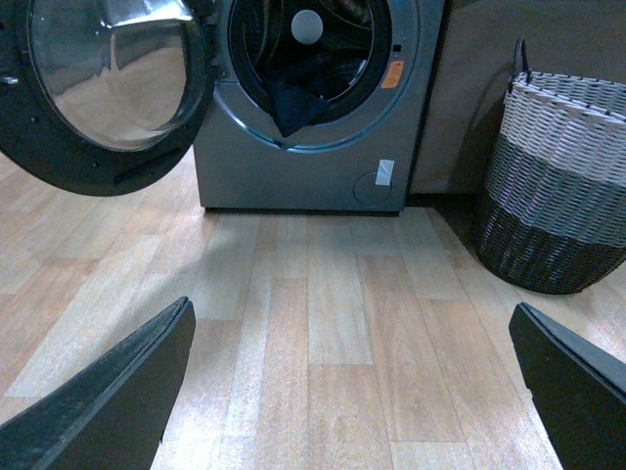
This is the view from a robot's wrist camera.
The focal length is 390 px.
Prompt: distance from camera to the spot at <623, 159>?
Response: ~74.0 cm

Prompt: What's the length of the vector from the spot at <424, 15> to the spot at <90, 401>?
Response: ~102.7 cm

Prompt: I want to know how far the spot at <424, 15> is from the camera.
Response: ~88.6 cm

